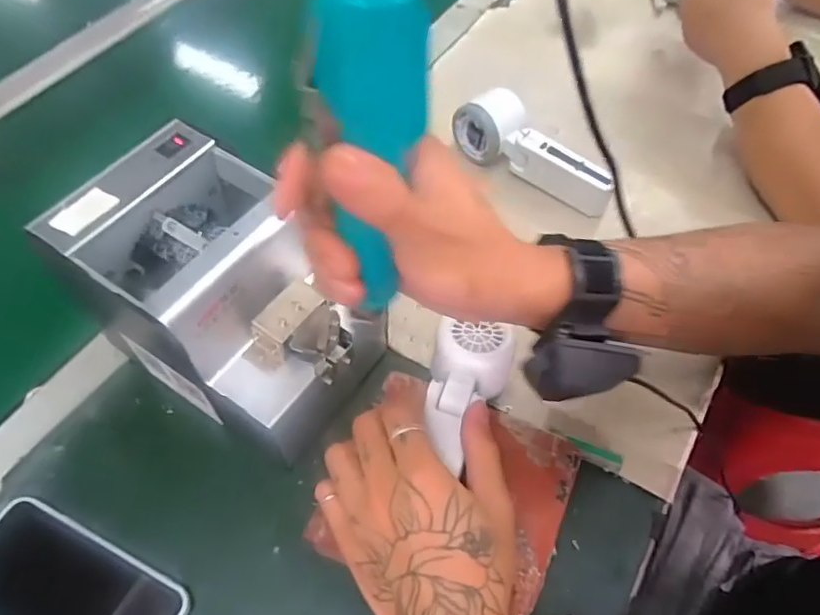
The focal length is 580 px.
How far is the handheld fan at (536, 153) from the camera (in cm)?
55.6
